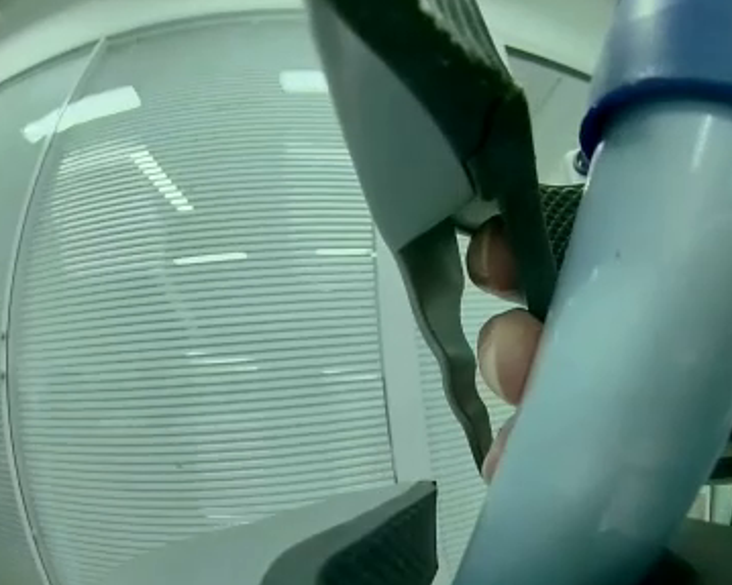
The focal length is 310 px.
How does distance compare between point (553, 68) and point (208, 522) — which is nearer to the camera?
point (208, 522)

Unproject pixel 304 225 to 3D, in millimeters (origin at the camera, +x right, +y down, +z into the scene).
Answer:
(-166, -179, 857)

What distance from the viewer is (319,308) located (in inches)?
31.58

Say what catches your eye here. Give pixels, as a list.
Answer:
- light-blue handle (663, 341)

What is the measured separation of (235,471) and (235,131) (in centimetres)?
94.3

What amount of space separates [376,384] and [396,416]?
9.7cm

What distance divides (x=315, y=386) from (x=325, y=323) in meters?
0.158

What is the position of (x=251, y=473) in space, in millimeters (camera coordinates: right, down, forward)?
(-304, 430, 703)

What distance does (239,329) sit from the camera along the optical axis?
2.593 ft

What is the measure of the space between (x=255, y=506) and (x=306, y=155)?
0.944m

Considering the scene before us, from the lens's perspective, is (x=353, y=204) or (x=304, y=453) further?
(x=353, y=204)

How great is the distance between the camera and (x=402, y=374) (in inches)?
29.88

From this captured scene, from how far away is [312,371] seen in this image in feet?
2.506

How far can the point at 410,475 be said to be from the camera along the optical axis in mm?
690

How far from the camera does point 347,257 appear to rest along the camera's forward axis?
2.742 ft

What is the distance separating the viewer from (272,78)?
3.238ft

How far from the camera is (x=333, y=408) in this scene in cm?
74.2
